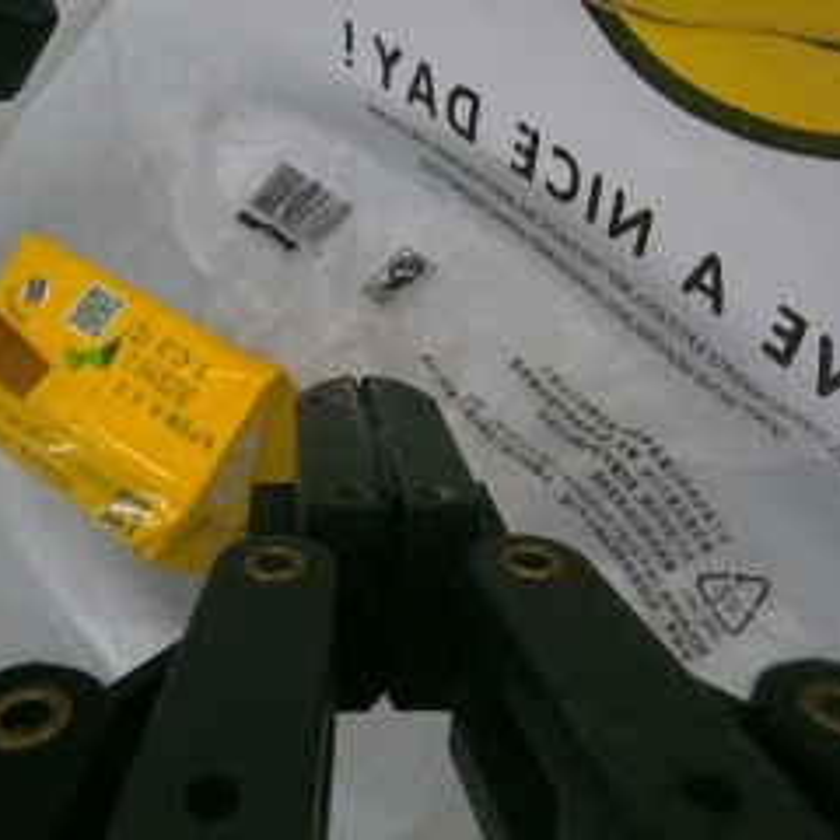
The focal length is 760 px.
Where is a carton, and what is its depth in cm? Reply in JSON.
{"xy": [89, 397], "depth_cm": 13.5}
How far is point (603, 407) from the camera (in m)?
0.22
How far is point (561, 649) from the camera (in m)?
0.06
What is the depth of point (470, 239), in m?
0.24
